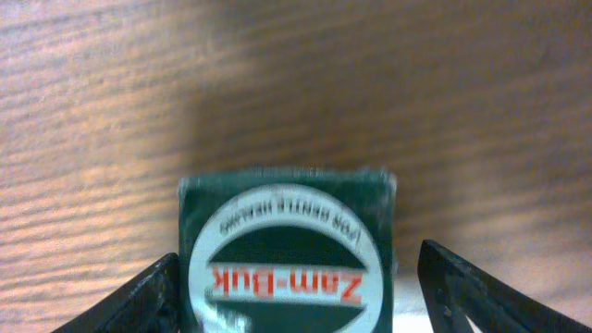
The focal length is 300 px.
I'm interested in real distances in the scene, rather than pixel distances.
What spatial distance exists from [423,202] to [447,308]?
4.1 cm

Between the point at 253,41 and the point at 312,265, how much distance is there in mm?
82

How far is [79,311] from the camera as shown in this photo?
11.9 centimetres

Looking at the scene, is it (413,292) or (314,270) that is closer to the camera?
(314,270)

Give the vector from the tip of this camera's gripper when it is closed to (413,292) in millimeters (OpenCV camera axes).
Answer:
(43, 10, 11)

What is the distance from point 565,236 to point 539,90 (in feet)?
0.17

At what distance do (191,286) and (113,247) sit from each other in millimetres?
59

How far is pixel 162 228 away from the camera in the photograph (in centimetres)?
11.5

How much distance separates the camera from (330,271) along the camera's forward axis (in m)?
0.07

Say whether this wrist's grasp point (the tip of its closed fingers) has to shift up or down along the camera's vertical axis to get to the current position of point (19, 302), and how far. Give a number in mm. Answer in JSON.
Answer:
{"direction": "down", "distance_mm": 21}

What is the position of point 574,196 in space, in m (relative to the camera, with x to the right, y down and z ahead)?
(0.096, 0.011, 0.101)

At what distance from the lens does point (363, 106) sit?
0.352 feet

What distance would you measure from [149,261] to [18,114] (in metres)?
0.08

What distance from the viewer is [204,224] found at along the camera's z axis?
7.7 centimetres

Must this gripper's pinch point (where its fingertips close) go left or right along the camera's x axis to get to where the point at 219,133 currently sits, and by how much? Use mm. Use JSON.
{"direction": "left", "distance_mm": 27}

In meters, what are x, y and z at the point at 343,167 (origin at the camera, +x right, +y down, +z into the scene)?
(0.018, 0.001, 0.108)

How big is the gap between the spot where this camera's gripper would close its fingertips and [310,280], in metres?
0.02

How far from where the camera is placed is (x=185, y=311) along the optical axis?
0.258 ft

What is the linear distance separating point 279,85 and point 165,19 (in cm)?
5.2

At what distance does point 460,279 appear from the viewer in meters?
0.07

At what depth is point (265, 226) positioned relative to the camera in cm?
7.5

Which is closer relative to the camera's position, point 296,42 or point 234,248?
point 234,248

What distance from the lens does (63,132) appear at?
11.9 centimetres

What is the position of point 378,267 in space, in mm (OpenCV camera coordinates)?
(21, 25, 73)

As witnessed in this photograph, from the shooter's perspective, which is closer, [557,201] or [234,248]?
[234,248]
